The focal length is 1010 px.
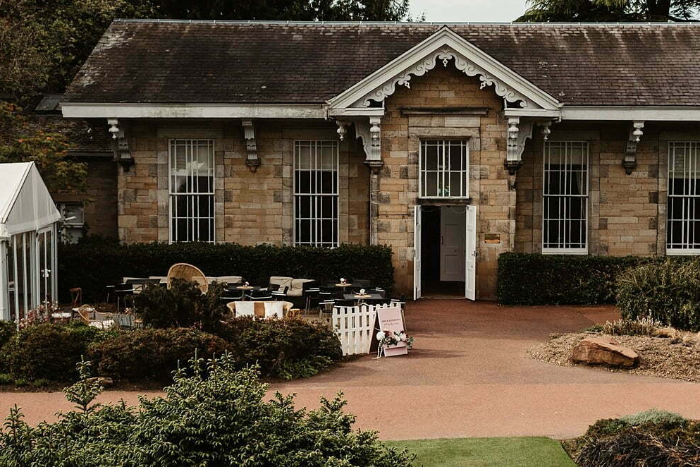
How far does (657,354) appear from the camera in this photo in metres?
16.6

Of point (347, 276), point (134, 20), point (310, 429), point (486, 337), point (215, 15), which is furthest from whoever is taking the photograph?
point (215, 15)

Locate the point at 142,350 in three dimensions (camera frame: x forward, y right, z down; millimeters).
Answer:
(15132, -2951, 1653)

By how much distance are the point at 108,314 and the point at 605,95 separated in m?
12.3

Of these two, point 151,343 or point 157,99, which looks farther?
point 157,99

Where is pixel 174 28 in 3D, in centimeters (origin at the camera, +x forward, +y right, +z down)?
(2680, -458, -538)

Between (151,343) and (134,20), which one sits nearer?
(151,343)

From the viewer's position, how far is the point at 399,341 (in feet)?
58.4

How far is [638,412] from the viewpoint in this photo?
13.3 meters

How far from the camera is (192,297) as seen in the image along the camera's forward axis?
17.0 meters

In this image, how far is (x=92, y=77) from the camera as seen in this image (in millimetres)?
24811

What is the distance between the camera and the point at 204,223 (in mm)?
24789

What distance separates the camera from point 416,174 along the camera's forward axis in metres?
23.3

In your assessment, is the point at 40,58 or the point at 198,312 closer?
the point at 198,312

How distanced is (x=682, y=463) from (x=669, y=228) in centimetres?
1450

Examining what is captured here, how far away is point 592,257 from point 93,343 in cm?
1177

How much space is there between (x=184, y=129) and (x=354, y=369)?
33.2 feet

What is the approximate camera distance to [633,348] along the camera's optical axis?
16848 mm

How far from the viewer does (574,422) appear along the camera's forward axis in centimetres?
1305

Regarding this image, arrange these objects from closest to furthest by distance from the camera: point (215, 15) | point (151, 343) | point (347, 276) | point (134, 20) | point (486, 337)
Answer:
1. point (151, 343)
2. point (486, 337)
3. point (347, 276)
4. point (134, 20)
5. point (215, 15)

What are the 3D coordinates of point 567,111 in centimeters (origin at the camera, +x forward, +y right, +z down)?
(2322, 507, -283)

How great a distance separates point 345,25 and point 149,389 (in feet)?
47.3

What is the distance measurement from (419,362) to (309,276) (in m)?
6.18
